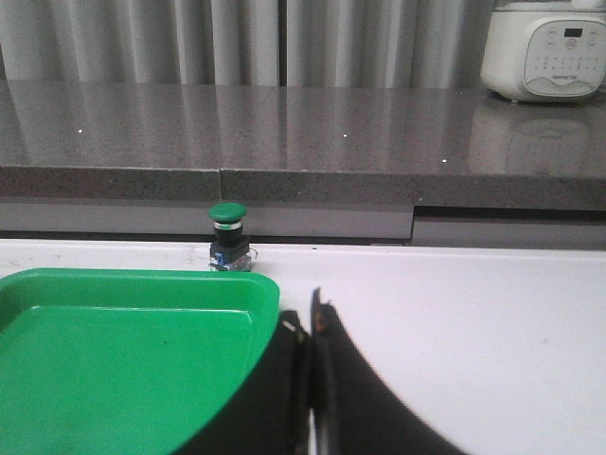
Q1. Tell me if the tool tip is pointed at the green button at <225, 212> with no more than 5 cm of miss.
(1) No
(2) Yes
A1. (1)

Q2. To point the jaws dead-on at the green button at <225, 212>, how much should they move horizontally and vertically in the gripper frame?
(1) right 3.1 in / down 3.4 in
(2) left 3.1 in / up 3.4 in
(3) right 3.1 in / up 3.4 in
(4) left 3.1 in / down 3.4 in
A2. (4)

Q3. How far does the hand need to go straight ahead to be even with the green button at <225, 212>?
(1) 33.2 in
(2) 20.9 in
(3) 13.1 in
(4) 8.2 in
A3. (3)

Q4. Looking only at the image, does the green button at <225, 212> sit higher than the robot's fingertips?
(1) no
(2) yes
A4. (2)

